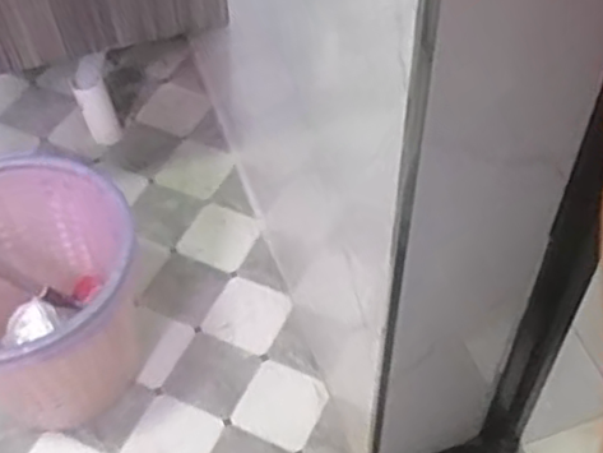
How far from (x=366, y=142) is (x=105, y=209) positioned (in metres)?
0.462

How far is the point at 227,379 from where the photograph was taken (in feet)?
3.836

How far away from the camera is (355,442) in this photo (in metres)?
1.091

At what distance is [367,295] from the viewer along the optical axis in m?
1.226

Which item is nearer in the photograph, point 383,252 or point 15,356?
point 15,356

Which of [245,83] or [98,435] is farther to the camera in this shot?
[245,83]

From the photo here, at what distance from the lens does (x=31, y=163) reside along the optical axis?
1.089 metres

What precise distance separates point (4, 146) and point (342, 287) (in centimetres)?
68.3

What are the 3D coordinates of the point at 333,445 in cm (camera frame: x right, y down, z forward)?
(4.2, 28.6, 109.3)

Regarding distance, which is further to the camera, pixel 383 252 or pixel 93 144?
pixel 93 144

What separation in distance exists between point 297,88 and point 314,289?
0.363 m

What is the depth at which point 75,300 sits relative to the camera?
3.724 ft

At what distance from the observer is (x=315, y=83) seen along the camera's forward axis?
55.92 inches

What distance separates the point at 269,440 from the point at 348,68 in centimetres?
65.1

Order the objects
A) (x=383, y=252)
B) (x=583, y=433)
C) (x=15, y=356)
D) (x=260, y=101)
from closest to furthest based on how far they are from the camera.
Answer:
(x=15, y=356) < (x=583, y=433) < (x=383, y=252) < (x=260, y=101)

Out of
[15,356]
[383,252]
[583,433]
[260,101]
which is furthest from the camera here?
[260,101]

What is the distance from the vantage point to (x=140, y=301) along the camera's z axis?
1267 mm

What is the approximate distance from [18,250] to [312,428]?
1.519ft

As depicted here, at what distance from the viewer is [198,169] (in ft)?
4.688

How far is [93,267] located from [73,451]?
0.838 feet

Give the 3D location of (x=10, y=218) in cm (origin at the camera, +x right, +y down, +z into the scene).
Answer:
(-38.1, -1.0, 112.2)

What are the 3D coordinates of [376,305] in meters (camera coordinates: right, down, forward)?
(0.110, 0.115, 1.220)

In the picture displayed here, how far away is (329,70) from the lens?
141.5 centimetres
